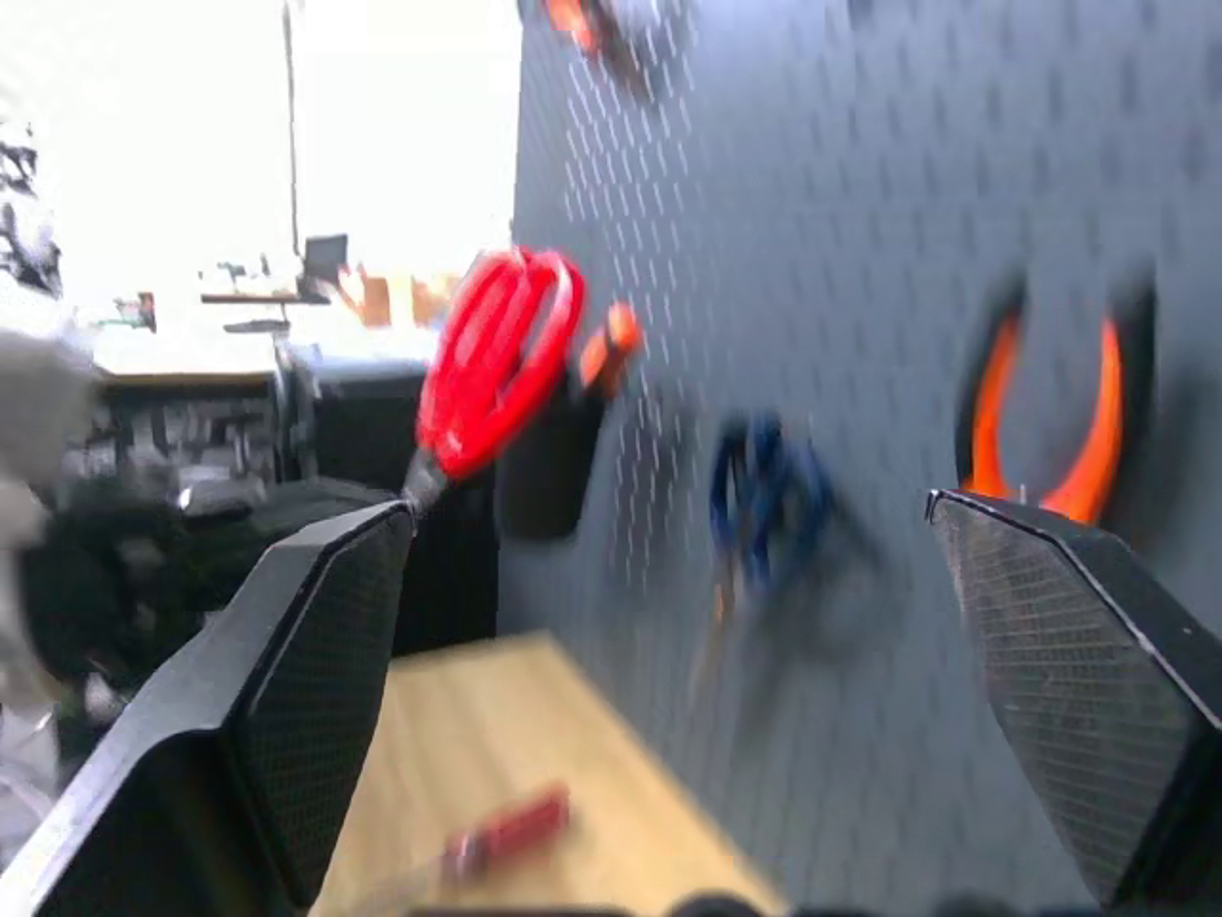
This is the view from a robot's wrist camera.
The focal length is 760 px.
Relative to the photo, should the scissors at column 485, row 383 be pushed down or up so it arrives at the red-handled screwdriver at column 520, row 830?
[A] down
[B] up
A
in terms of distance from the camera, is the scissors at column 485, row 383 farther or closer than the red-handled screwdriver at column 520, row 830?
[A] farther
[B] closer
B
